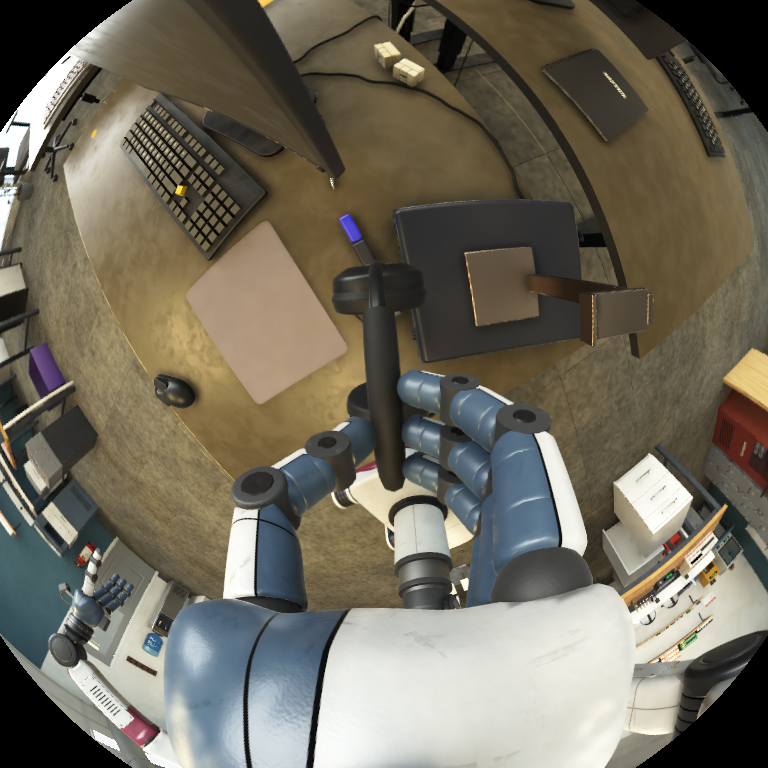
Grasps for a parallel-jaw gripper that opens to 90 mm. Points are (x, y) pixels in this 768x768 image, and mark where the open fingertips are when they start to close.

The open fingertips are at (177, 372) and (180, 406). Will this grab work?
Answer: Yes

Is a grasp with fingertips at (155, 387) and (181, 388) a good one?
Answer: No

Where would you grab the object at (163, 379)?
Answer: [[181, 371], [184, 410]]

